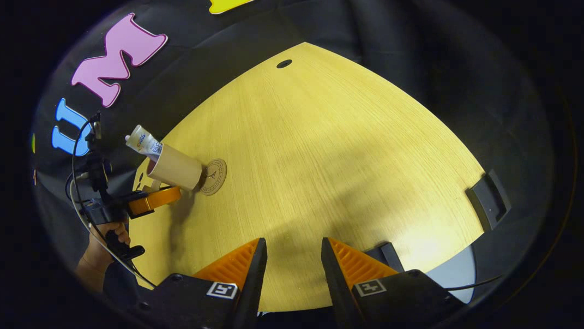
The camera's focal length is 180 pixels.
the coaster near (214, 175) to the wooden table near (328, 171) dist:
0.241 meters
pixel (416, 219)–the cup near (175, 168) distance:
0.388 meters
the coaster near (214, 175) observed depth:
0.349 meters
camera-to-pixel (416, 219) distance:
0.163 meters
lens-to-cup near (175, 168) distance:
0.276 meters
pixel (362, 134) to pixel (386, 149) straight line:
0.047 meters
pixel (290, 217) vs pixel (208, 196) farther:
Pixel (208, 196)
